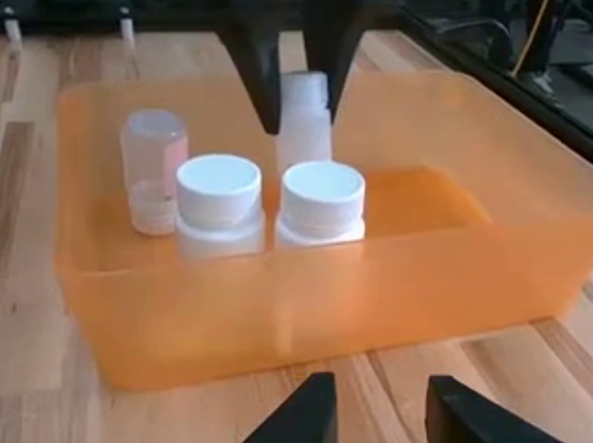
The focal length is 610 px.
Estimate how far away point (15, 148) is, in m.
0.412
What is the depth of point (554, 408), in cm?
26.3
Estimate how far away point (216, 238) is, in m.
0.252
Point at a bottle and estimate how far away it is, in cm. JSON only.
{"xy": [303, 141], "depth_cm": 34.8}
